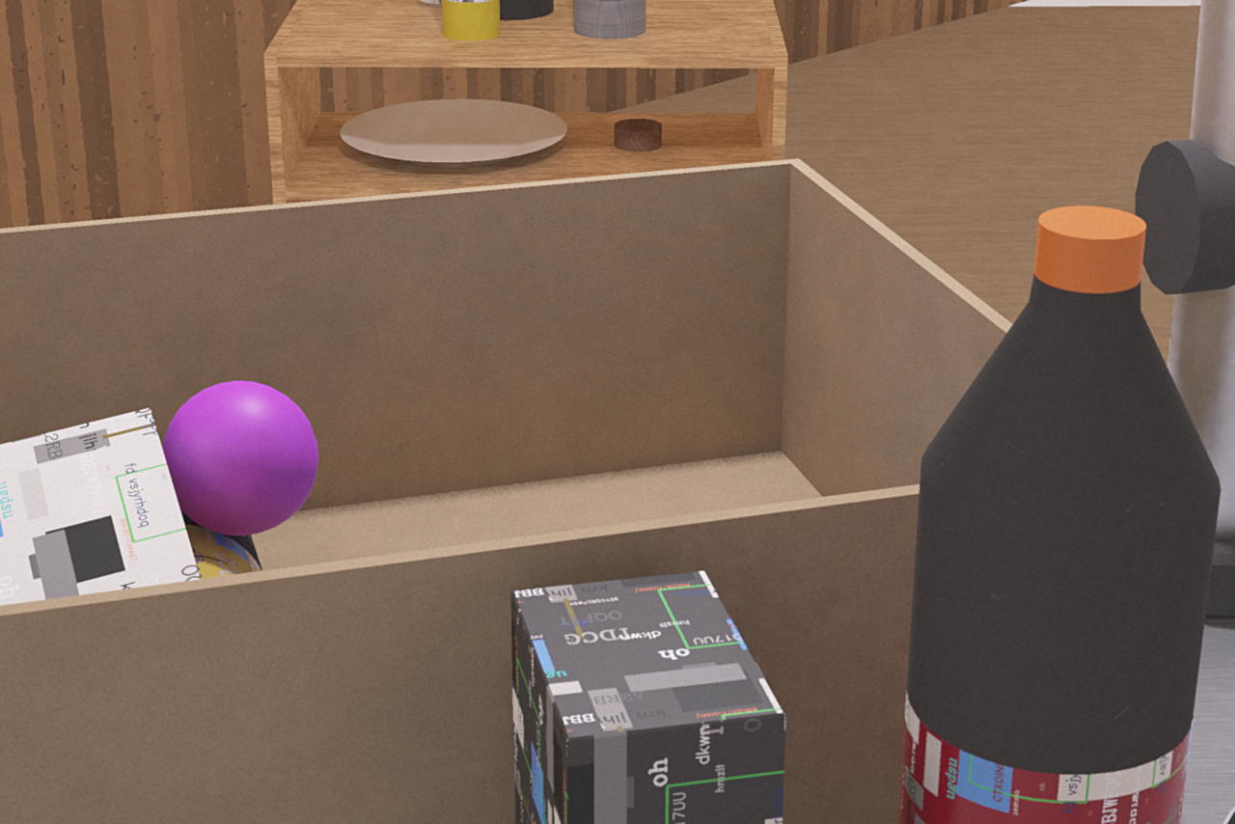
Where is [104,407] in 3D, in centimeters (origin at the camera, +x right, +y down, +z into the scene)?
(-25.8, -0.2, 109.7)

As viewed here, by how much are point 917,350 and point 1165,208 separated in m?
0.131

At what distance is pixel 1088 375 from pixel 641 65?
162.2 cm

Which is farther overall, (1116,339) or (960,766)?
(960,766)

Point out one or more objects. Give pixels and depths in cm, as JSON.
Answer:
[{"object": "bottle", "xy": [1061, 561], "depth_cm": 61.5}]

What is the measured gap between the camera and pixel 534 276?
113.7 cm

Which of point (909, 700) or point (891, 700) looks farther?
point (891, 700)

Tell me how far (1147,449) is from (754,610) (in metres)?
0.203

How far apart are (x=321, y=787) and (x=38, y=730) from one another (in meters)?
0.100

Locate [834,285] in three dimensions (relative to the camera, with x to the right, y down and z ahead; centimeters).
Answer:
(11.1, -6.5, 111.5)

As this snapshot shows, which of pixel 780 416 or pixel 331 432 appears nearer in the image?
pixel 331 432

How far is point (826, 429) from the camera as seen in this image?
1149mm

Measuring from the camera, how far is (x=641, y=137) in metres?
2.363

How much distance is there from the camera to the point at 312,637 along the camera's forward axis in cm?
73.4

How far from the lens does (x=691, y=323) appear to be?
1174mm

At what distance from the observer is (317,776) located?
756mm

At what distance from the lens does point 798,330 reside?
1173 millimetres

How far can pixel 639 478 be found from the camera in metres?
1.188
